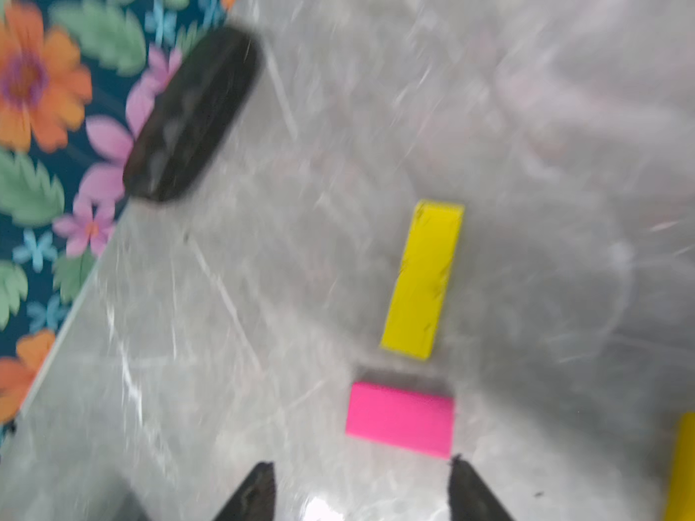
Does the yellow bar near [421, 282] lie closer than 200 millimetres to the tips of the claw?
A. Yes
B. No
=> A
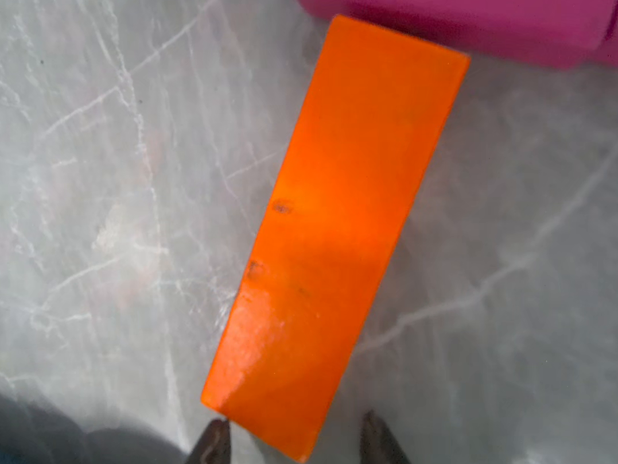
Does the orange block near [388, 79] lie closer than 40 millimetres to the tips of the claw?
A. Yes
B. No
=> B
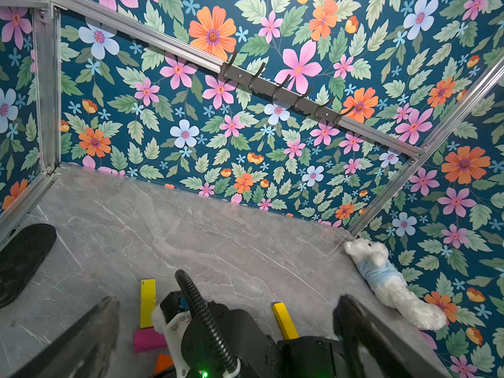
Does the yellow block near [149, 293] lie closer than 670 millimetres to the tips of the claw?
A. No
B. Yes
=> B
